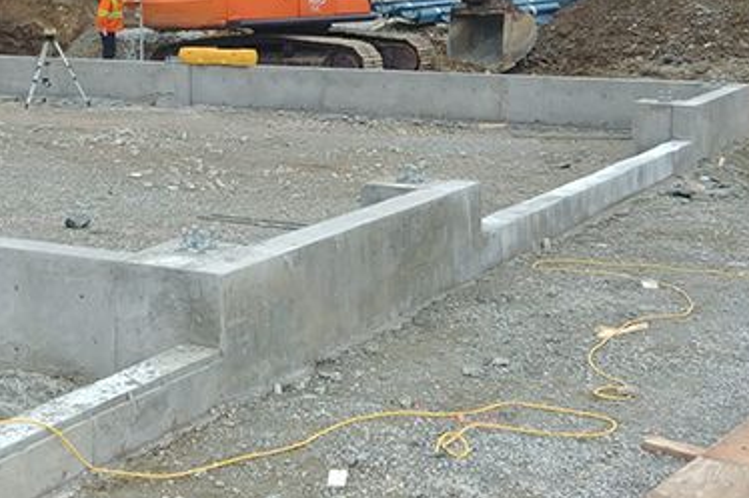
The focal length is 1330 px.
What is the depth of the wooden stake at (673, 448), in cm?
489.8
